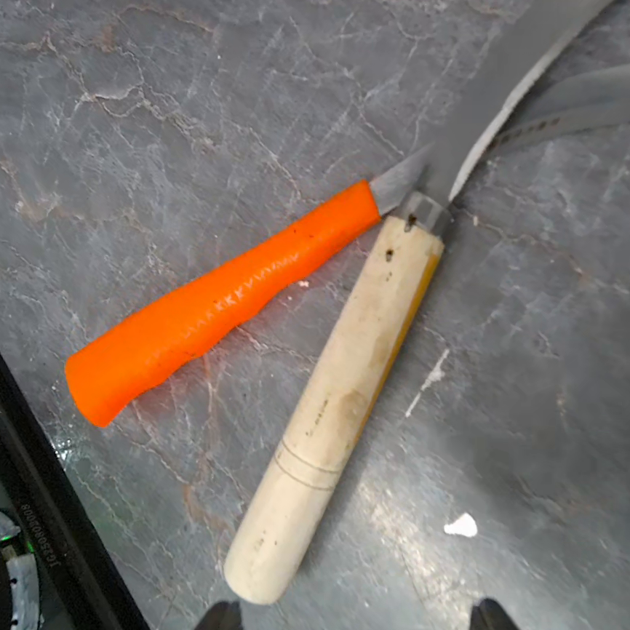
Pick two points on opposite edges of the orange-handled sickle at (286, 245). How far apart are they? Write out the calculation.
Real span ≈ 15.7 cm
Edges: (75, 400), (405, 159)
Span in pixels = √((405 - 75)² + (400 - 159)²) = 409 px
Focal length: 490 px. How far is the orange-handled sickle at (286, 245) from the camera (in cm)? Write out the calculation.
Distance from the camera = focal length · real span / span in pixels = 490 · 15.7 / 409 = 18.8 cm
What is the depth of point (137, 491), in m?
0.216
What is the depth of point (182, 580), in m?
0.204
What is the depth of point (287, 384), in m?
0.187
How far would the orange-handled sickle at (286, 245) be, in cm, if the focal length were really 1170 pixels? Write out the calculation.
Distance from the camera = focal length · real span / span in pixels = 1170 · 15.7 / 409 = 44.9 cm
